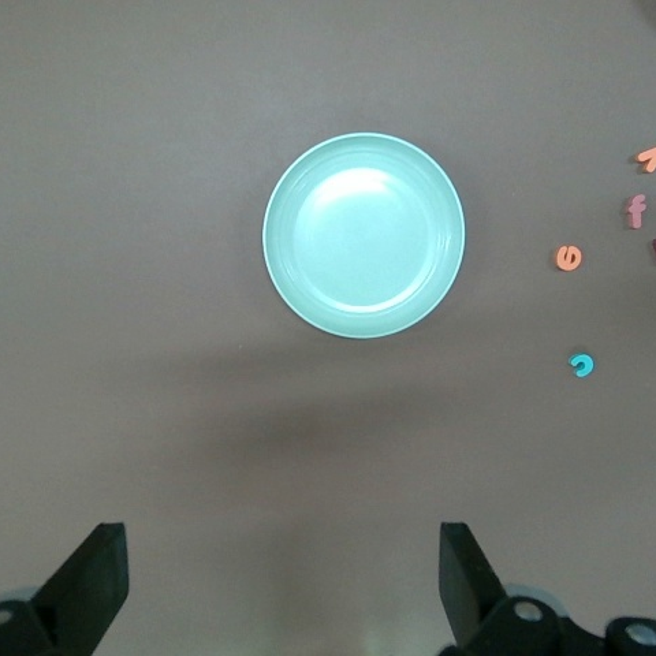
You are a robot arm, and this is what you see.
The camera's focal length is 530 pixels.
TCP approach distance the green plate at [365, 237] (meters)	0.38
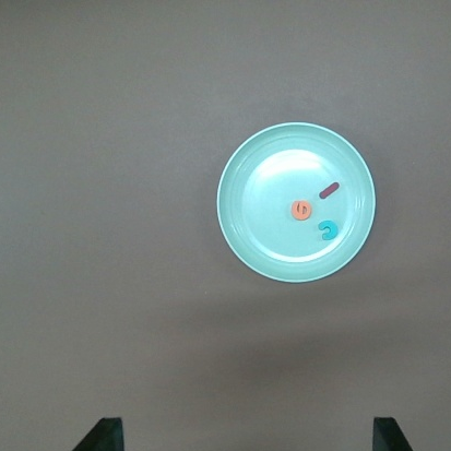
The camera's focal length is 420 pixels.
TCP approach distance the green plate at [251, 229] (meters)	0.40
